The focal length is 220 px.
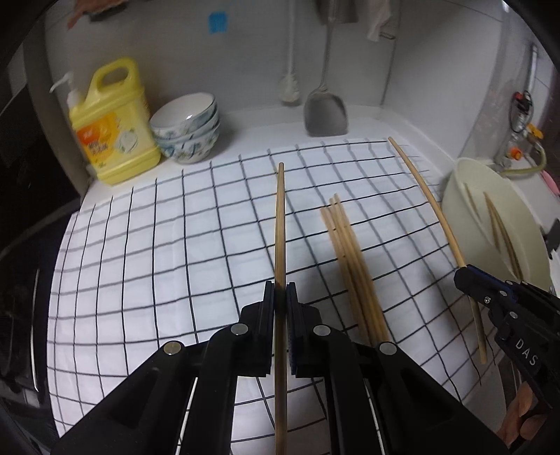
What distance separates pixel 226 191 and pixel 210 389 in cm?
27.6

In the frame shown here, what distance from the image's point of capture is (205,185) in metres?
0.298

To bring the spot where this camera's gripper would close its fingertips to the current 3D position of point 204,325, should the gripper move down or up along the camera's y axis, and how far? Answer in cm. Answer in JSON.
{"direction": "down", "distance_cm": 5.6}

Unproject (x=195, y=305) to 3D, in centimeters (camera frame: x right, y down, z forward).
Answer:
(-8.7, 7.4, 20.1)

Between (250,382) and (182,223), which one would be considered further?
(182,223)

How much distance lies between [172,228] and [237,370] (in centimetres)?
24.1

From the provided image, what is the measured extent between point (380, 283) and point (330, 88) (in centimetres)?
42.5

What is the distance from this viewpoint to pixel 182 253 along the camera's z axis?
23.7cm

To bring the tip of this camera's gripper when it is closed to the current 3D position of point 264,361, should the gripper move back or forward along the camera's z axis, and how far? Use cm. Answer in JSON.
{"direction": "back", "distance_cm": 6.7}

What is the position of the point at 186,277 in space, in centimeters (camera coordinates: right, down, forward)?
(-10.4, 4.8, 21.9)

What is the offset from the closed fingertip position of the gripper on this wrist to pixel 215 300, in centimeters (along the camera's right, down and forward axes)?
(-6.5, 3.3, 7.6)

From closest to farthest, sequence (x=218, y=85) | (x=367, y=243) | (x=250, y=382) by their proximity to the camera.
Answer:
1. (x=250, y=382)
2. (x=367, y=243)
3. (x=218, y=85)

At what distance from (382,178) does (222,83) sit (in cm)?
34.3

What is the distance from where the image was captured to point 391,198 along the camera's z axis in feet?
0.976

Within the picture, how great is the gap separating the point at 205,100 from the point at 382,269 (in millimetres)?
366

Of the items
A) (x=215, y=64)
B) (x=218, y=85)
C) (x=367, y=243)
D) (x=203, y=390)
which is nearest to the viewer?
(x=203, y=390)

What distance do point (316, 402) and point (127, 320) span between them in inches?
8.50

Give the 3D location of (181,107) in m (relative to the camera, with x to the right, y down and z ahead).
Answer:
(-0.172, -0.222, 0.300)

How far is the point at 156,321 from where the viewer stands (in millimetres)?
188

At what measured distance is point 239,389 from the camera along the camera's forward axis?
0.154m

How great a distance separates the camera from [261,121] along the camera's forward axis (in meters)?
0.413

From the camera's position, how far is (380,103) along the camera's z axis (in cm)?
46.0

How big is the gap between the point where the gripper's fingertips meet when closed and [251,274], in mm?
100

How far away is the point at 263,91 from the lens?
1.199 ft

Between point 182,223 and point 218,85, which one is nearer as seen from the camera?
point 182,223

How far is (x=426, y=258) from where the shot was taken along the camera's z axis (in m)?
0.238

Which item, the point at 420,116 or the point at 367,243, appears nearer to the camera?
the point at 367,243
